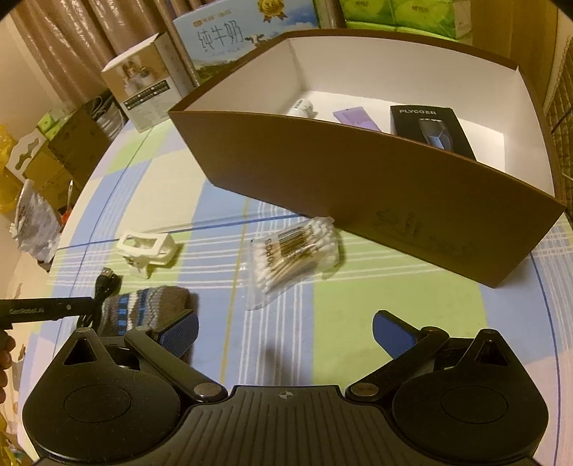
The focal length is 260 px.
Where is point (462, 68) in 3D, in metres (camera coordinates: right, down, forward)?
(0.221, -0.224, 0.223)

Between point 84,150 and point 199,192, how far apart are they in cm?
110.0

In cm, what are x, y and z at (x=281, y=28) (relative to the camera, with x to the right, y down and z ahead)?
(-0.6, -38.1, 35.0)

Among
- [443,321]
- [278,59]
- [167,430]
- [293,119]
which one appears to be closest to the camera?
[167,430]

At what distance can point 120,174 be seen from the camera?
434mm

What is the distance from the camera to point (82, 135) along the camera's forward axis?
0.924m

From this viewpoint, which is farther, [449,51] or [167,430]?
[449,51]

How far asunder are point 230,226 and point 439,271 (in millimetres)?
217

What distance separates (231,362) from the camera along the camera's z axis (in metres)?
0.209

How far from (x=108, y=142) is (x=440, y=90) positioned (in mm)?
1493

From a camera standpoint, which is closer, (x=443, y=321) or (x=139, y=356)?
(x=139, y=356)

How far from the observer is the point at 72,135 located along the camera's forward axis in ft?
2.811

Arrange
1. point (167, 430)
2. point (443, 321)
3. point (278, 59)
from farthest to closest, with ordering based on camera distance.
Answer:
point (278, 59), point (443, 321), point (167, 430)

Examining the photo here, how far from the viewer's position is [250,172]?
253 mm

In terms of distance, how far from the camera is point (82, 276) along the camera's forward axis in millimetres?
321

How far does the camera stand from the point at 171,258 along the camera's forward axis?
0.285 meters

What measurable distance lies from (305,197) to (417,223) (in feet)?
0.335

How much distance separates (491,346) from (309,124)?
0.155m

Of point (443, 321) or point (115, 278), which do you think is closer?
point (443, 321)

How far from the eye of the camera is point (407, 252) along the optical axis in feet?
0.717

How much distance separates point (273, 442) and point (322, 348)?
0.166 metres

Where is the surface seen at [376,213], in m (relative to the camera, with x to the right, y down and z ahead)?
(0.071, -0.027, 0.199)

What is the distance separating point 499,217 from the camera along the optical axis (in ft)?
0.404
